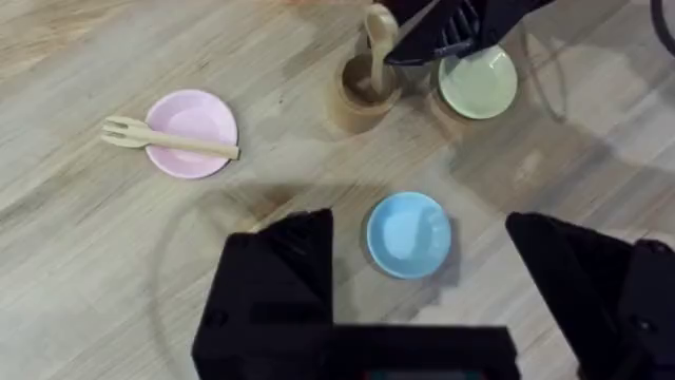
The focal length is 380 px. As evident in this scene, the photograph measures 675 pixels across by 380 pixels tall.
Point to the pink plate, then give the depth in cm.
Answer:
(192, 133), 34.2 cm

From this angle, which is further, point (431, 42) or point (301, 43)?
point (301, 43)

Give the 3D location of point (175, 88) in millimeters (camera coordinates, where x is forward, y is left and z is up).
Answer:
(348, 144, 96)

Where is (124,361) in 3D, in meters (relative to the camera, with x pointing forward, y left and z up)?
(0.323, 0.176, -0.141)

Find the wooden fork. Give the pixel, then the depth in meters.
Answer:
(169, 137), 0.327 meters

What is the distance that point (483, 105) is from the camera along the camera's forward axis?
376 mm

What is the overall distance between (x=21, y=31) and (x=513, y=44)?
0.460 meters

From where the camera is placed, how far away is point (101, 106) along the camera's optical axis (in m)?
0.339

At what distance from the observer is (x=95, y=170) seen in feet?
1.094

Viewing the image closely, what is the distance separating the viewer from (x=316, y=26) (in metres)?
0.369

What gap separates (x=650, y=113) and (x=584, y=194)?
119 mm

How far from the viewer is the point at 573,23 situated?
403 mm

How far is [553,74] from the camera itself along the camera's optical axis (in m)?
0.396

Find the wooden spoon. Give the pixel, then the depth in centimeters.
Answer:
(377, 40), 24.8 centimeters

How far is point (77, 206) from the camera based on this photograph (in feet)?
1.080

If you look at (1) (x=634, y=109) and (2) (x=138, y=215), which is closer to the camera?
(2) (x=138, y=215)

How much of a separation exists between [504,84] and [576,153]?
0.103 meters

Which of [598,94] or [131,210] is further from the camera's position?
[598,94]

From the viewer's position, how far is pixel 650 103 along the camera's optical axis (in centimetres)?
40.6

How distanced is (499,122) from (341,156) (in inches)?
6.45

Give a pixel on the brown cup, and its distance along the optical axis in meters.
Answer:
[363, 95], 0.349 meters
